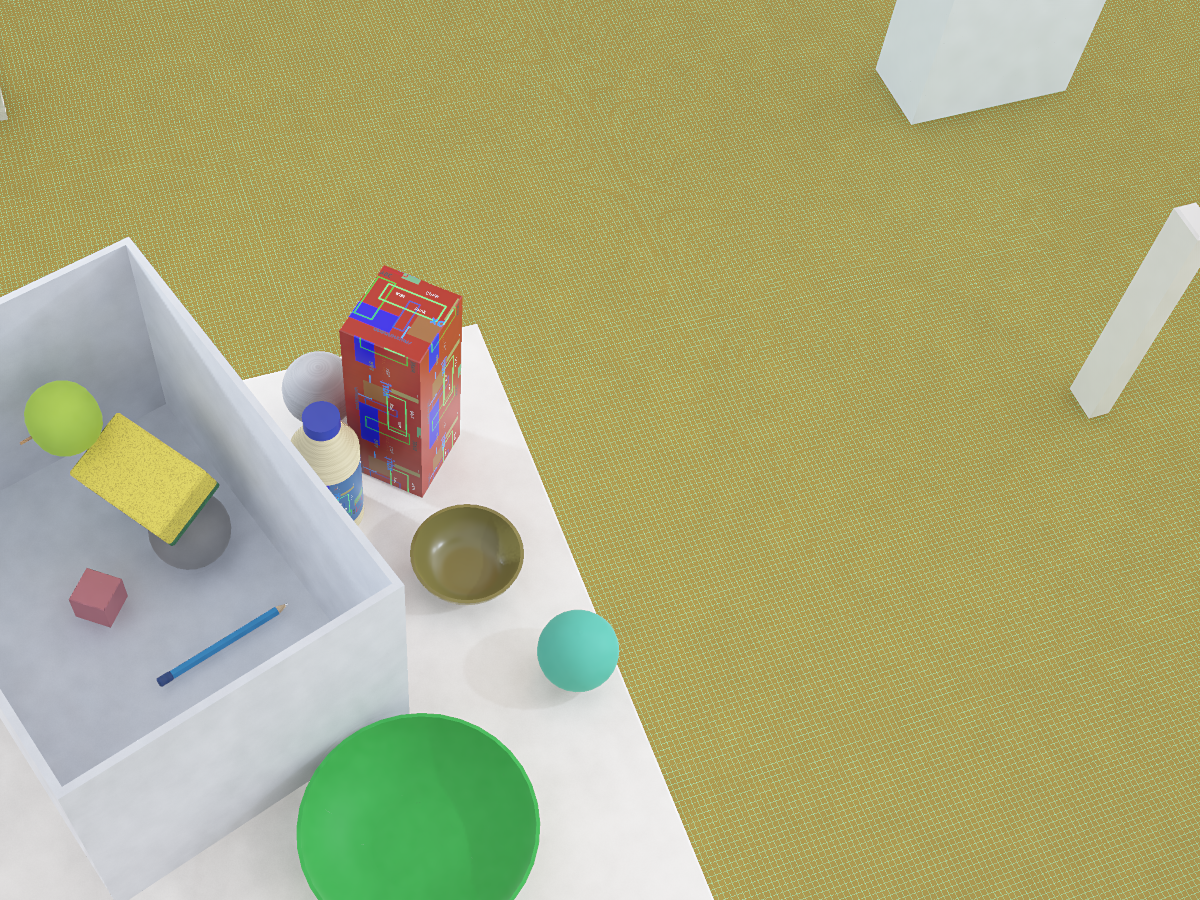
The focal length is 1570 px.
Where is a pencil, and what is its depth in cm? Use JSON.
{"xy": [219, 645], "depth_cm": 127.1}
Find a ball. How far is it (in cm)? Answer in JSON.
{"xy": [578, 650], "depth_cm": 123.7}
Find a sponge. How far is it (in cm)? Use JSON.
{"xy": [145, 479], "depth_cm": 124.2}
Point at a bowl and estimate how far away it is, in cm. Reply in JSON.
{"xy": [467, 554], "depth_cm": 134.4}
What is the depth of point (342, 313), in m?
2.614
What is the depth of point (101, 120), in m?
2.805
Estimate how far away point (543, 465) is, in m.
2.483
